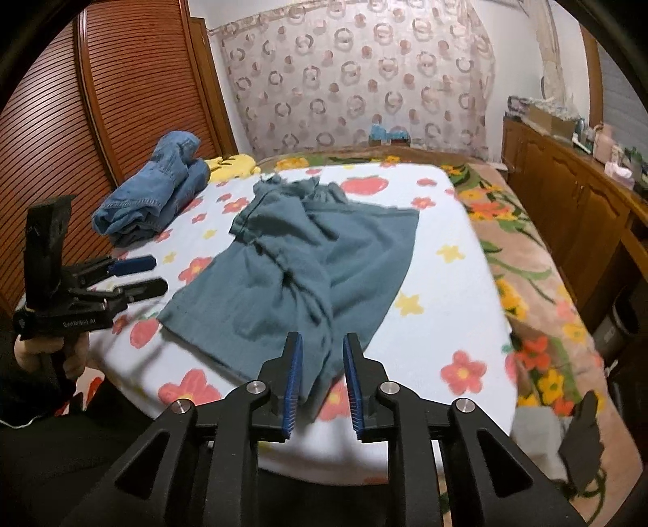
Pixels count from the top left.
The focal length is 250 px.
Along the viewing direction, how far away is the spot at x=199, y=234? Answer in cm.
I'd say 38.3 centimetres.
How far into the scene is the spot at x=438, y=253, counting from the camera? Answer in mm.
Somewhere near 257 millimetres.
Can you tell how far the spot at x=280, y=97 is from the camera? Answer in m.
Estimated at 1.745 metres.
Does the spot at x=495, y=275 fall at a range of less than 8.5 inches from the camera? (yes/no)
No.
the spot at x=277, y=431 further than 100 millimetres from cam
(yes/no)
No.
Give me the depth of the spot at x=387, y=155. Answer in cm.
It's roughly 126.4 centimetres from the lens.
